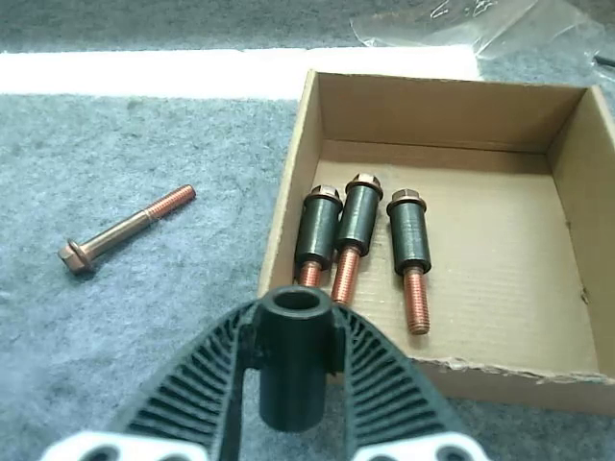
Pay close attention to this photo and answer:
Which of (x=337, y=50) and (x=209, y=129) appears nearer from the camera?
(x=209, y=129)

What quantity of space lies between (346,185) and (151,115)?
149 mm

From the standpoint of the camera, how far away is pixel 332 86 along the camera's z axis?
24.1 cm

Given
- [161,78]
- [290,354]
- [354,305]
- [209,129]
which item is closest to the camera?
[290,354]

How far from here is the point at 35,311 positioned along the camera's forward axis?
21.1 cm

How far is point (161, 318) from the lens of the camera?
208 millimetres

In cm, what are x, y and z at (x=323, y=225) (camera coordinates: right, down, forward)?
(0.2, -0.3, 21.7)

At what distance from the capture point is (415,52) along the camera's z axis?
330mm

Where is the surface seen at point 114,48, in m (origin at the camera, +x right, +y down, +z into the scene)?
(-0.158, -0.142, 0.338)

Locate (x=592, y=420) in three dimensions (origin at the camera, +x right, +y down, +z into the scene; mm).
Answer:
(113, 78, 178)

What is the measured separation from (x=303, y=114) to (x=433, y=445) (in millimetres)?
169

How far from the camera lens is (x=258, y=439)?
0.584ft

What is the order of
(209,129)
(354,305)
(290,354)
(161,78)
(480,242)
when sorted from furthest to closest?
(161,78)
(209,129)
(480,242)
(354,305)
(290,354)

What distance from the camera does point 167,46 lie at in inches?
13.35

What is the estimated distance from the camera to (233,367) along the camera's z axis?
9.4cm

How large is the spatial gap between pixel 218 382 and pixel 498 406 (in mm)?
138

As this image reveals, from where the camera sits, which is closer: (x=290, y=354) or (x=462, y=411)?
(x=290, y=354)

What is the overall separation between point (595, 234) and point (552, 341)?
0.056 metres

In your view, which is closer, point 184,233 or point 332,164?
point 184,233

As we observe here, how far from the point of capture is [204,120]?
0.949ft

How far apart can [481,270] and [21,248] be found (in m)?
0.242

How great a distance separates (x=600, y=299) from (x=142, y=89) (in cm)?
30.6

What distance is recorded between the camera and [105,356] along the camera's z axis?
197 mm
